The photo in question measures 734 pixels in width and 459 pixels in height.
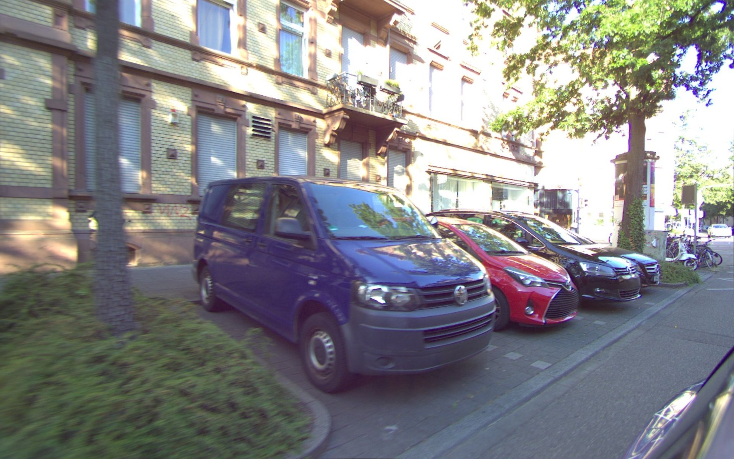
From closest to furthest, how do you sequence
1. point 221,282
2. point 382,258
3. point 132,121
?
1. point 382,258
2. point 221,282
3. point 132,121

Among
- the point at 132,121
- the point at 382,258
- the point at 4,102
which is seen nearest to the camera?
the point at 382,258

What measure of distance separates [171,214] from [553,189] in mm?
41438

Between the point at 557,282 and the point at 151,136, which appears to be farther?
the point at 151,136

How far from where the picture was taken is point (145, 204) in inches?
347

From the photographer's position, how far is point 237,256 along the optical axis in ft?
15.3

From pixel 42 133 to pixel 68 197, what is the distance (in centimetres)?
127

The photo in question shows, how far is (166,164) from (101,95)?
7.31m

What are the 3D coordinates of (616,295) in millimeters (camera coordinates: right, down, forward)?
(4148, 1098, 6186)

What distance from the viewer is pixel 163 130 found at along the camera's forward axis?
9097 mm

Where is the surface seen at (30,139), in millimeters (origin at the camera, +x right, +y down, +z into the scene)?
(-6439, -1592, 7360)

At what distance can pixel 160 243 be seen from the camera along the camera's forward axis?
897 centimetres

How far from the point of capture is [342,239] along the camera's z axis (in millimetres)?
3299

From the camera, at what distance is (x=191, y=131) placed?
952cm

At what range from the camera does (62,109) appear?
25.3 ft

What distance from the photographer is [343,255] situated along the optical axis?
3163 millimetres

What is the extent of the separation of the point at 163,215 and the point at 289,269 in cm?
676

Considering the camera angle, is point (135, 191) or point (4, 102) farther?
point (135, 191)

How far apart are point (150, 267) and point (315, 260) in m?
6.69

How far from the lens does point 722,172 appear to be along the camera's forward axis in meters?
62.4

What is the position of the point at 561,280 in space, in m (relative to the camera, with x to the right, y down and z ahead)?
(2.73, 0.73, 5.19)

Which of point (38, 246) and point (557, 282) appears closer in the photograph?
point (557, 282)

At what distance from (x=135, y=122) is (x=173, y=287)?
462 cm
